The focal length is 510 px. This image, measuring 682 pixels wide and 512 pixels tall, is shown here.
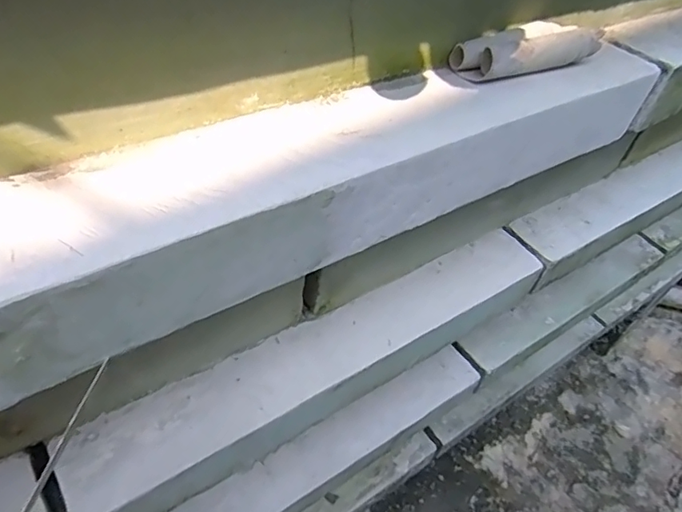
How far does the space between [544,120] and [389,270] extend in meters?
0.263

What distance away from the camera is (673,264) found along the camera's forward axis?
1.548m

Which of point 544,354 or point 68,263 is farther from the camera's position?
point 544,354

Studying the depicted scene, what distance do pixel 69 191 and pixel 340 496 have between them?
892 mm

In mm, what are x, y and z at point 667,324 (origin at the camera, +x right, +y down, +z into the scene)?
(1307, 274, 2054)

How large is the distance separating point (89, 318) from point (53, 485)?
0.859 ft

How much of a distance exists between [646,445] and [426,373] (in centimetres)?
129.3

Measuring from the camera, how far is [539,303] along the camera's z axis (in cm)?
101.5

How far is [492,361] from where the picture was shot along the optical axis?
0.923 m

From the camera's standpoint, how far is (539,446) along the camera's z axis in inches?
66.35

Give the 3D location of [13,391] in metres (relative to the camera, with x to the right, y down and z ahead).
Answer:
(-0.170, 0.070, 0.265)

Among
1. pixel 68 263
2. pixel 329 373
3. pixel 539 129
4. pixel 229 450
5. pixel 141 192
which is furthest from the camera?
pixel 329 373

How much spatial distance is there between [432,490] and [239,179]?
4.912ft

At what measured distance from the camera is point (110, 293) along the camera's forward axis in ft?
0.850

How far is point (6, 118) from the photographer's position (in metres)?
0.263

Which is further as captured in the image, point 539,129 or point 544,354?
point 544,354

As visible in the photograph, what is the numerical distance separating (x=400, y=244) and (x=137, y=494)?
359mm

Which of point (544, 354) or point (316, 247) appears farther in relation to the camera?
point (544, 354)

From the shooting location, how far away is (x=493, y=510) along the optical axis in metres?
1.533

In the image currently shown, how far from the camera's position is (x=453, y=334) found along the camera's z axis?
2.128 ft

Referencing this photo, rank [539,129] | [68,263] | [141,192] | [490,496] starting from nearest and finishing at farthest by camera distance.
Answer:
1. [68,263]
2. [141,192]
3. [539,129]
4. [490,496]

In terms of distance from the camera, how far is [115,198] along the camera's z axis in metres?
0.279

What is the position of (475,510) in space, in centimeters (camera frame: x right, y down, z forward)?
(39.9, 75.3, 152.2)
